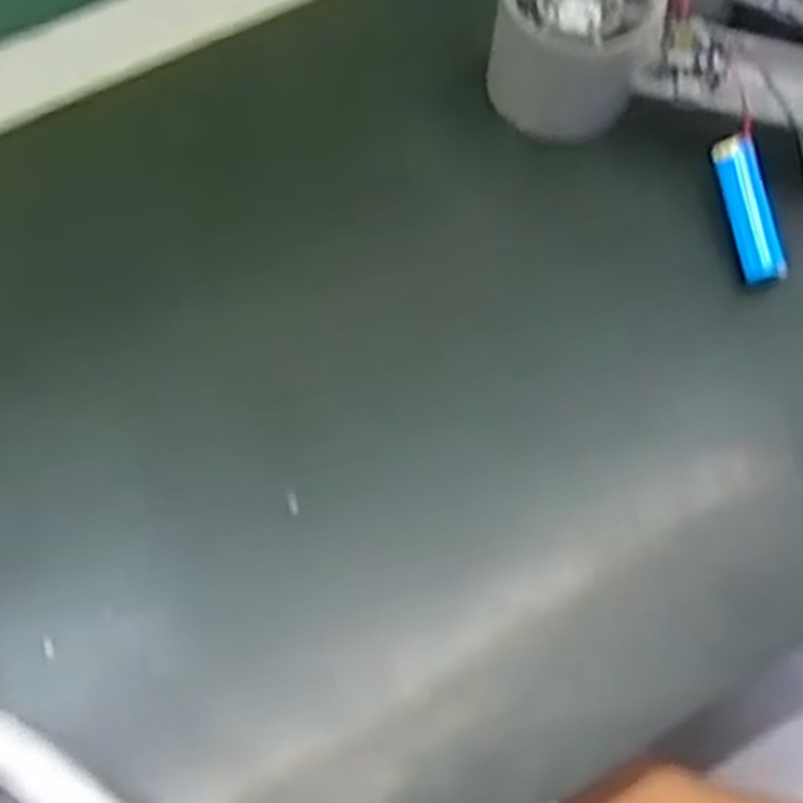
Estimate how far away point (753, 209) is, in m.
0.400
